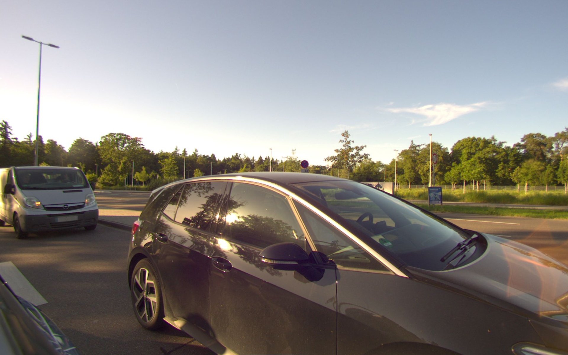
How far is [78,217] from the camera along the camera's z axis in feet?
27.2

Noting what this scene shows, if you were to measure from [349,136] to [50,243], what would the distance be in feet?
82.9

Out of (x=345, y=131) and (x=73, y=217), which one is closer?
(x=73, y=217)

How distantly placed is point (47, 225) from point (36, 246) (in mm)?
1087

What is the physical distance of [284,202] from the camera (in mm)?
3067

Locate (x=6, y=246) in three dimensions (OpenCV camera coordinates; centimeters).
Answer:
(-641, 160, 693)

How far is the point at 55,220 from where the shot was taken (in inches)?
309

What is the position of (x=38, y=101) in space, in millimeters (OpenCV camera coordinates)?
(-18896, -5680, 23116)

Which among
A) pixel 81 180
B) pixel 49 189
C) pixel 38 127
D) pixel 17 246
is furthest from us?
pixel 38 127

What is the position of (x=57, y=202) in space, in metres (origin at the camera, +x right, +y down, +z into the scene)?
(-6.07, 0.70, 8.08)

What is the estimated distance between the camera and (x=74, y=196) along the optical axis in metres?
8.52

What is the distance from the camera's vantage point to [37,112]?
23.1 m

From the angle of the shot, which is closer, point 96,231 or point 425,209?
point 425,209

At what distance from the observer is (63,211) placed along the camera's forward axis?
26.3 ft

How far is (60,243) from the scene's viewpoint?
23.2 feet

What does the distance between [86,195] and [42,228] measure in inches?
55.1

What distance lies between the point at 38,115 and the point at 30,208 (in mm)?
20511

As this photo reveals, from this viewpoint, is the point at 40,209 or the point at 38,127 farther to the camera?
the point at 38,127

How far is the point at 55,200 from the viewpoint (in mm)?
8060

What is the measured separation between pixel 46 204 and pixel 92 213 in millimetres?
1115

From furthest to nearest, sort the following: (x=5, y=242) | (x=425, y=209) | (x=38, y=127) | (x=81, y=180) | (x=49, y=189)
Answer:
(x=38, y=127) → (x=81, y=180) → (x=49, y=189) → (x=5, y=242) → (x=425, y=209)

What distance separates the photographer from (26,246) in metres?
6.97

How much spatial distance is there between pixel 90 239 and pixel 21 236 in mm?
1927
